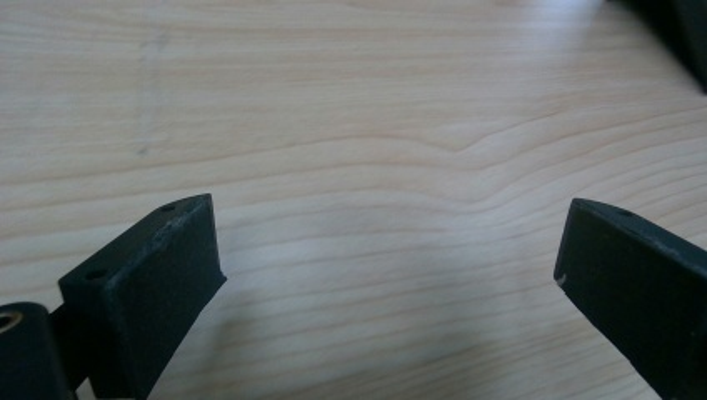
Is the spot at pixel (44, 25) more than 30 cm from where the picture was taken? Return JSON. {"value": false}
Work out how far the spot at pixel (122, 15) is from the spot at pixel (544, 272). Give it in cm. Return JSON. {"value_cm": 22.0}
Compare the depth of the spot at pixel (667, 215) and the spot at pixel (429, 47); which is closer to the camera? Return JSON. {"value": "spot at pixel (667, 215)"}
Which sits closer to the camera, the spot at pixel (544, 272) or the spot at pixel (122, 15), in this frame? Return JSON. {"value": "spot at pixel (544, 272)"}
What's the camera's distance to the spot at pixel (132, 322), in cm? Return JSON. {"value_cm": 6.1}
